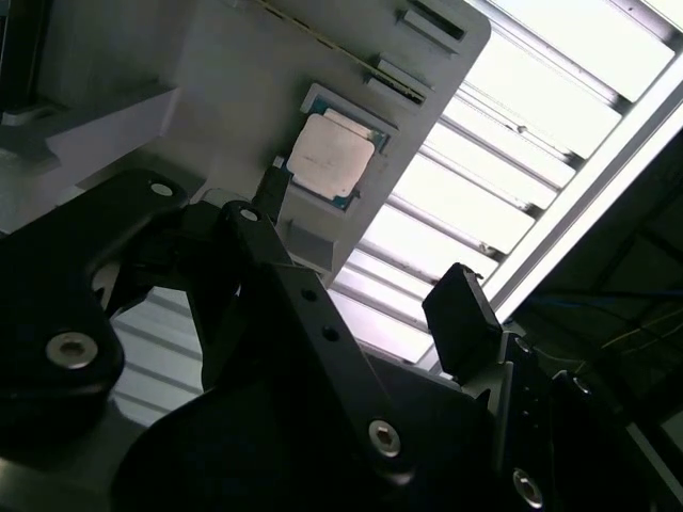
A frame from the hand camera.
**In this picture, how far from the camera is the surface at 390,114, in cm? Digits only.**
25.0

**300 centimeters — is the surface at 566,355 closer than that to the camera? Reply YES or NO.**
YES.

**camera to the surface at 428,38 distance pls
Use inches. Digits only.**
9.1

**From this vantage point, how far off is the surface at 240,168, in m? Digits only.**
0.268

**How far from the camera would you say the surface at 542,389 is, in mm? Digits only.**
98

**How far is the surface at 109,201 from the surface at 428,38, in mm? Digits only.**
203

